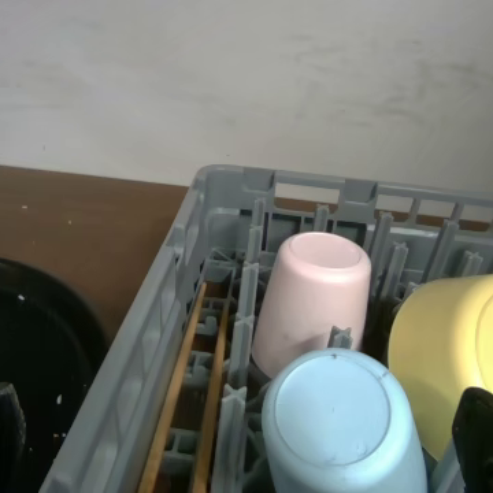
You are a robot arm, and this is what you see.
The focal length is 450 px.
<question>Side offset from my fingertips to the small pink cup? Answer in centimetres.</question>
<answer>4.8 centimeters right</answer>
<question>how far forward along the tool axis is the small pink cup relative to the finger tips
Answer in centimetres.</question>
<answer>15.1 centimeters</answer>
